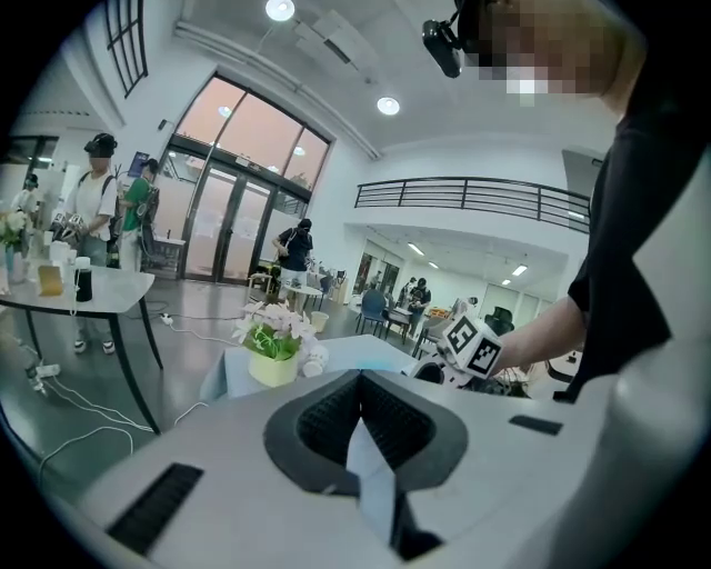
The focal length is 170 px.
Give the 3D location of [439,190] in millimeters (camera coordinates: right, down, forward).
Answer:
(1854, -2171, 3306)

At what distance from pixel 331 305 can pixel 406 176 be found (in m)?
4.006

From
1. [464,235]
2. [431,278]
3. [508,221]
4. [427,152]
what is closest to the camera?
[508,221]

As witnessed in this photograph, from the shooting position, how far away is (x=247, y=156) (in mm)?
2694

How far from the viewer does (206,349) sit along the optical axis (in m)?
1.226

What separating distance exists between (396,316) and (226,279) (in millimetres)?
3669

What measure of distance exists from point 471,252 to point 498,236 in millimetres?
1518

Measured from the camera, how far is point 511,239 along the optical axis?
2.308 m

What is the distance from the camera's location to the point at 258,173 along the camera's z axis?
9.735 ft

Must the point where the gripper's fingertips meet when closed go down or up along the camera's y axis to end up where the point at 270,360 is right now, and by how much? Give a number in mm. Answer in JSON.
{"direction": "down", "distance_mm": 123}

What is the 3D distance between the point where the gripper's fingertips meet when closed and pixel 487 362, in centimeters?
22.7

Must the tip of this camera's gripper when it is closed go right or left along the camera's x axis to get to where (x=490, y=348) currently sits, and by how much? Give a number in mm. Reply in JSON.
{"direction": "right", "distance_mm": 194}

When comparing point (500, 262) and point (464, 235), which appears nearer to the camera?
point (464, 235)

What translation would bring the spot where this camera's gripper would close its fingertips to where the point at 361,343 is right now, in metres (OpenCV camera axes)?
(0.011, 0.222, 0.666)

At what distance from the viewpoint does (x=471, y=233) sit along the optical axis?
2795mm

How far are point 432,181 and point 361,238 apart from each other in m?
2.780

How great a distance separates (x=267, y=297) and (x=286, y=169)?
10.732 feet

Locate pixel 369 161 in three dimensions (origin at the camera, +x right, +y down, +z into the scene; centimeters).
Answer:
(38.8, -408.1, 478.0)

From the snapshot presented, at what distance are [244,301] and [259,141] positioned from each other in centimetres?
351.2

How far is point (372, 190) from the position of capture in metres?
4.468

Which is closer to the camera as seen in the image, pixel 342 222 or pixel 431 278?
pixel 342 222

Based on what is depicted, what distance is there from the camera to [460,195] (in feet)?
9.853

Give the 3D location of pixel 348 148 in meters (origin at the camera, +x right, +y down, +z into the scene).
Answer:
(-0.268, -4.011, 4.096)

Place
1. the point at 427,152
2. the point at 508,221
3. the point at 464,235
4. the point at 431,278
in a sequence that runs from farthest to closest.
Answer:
the point at 431,278
the point at 427,152
the point at 464,235
the point at 508,221

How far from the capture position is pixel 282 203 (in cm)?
367.5

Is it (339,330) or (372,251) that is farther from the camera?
(372,251)

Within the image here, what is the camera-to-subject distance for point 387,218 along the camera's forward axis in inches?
156.32
